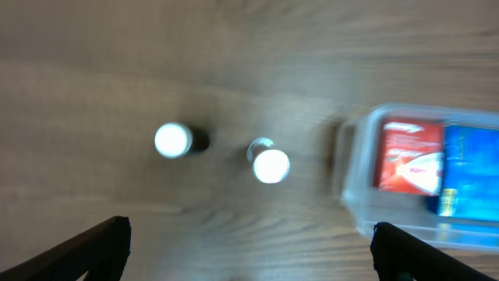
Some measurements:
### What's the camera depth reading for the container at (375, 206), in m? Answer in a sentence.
I'd estimate 0.341 m.

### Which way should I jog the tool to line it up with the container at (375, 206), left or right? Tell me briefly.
Right for the container at (375, 206).

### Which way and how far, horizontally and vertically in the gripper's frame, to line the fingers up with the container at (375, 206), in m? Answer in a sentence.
Go 0.169 m right and 0.157 m down.

